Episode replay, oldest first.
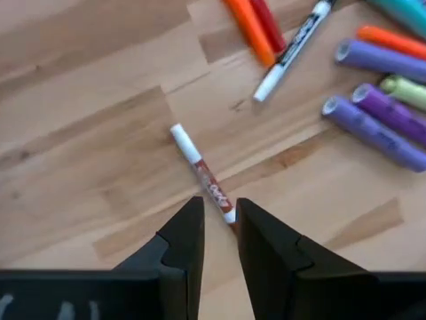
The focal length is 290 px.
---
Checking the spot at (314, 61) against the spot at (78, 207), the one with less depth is the spot at (78, 207).
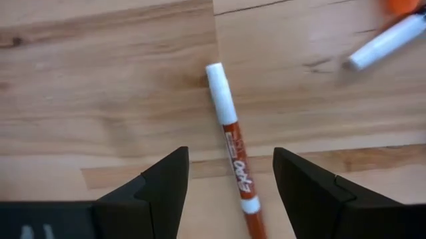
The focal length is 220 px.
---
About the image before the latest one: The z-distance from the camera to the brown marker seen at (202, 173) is 23 cm.
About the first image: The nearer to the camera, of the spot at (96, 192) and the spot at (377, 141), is the spot at (96, 192).
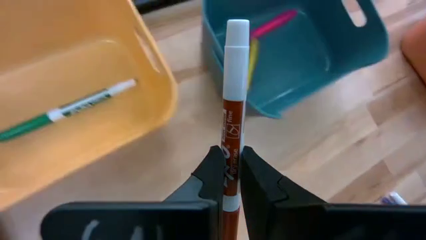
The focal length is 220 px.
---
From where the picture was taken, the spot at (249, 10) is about 28 cm away.
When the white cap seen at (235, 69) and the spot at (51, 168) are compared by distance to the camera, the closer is the white cap seen at (235, 69).
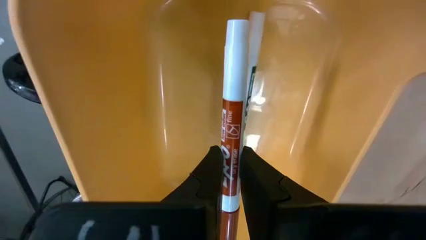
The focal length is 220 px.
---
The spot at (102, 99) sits 10 cm from the camera.
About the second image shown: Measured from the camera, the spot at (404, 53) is 11 cm away.
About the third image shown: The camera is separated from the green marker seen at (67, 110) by 22 cm.
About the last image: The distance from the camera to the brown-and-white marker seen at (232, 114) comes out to 9 cm.
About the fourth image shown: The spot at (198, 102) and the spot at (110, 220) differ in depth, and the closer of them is the spot at (110, 220).
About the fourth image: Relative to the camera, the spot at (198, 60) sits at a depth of 14 cm.
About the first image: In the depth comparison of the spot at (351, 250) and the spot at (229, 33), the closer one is the spot at (229, 33).
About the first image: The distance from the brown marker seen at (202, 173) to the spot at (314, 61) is 13 cm.
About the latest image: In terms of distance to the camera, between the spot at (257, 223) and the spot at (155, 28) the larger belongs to the spot at (155, 28).
